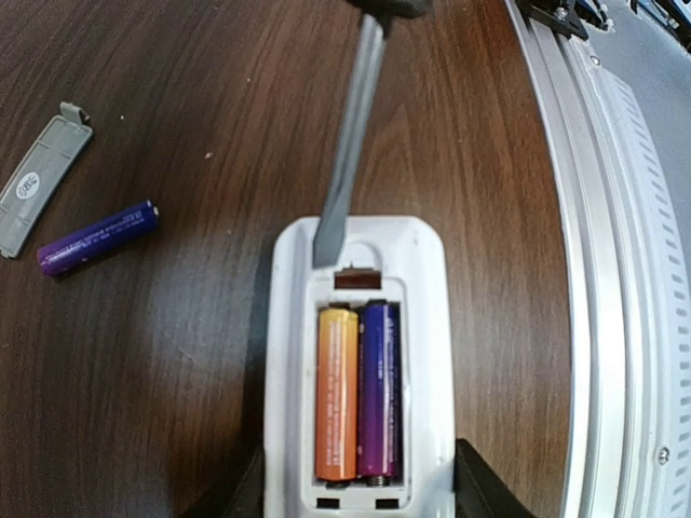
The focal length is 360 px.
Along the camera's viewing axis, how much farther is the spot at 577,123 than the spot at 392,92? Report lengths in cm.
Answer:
Around 3.4 cm.
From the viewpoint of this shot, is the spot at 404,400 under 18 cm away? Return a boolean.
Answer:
True
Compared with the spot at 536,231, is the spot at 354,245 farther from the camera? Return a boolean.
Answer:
False
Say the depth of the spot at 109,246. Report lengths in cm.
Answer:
Around 9.6 cm.
